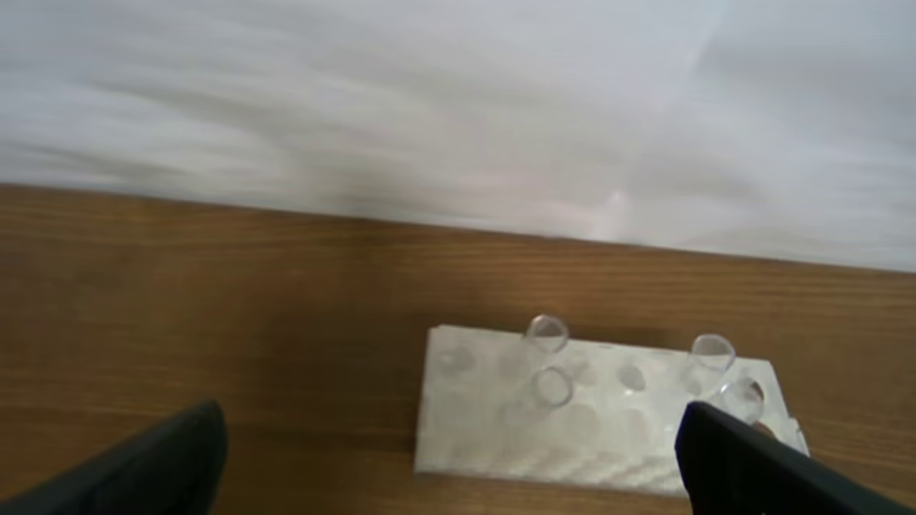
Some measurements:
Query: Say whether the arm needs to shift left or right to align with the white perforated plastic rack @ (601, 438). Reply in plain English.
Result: Right, judging by the image.
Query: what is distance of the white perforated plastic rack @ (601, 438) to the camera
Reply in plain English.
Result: Close to 21.4 cm.
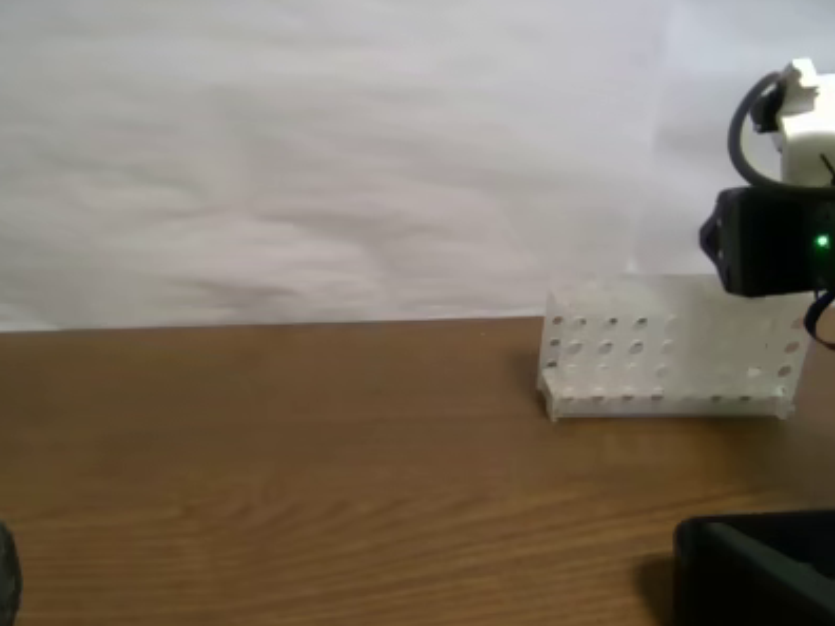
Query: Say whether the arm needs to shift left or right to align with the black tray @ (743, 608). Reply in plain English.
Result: Right, judging by the image.
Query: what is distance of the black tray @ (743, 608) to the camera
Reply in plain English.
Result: Close to 7.9 cm.
